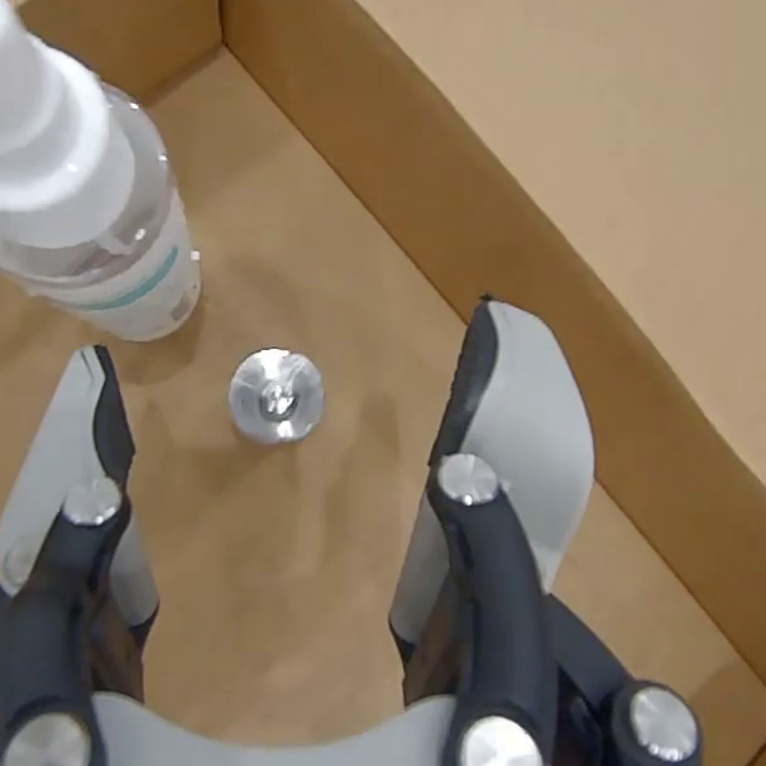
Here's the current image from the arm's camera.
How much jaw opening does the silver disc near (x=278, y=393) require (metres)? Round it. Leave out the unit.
0.03
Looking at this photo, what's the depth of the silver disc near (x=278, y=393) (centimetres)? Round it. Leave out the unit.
20
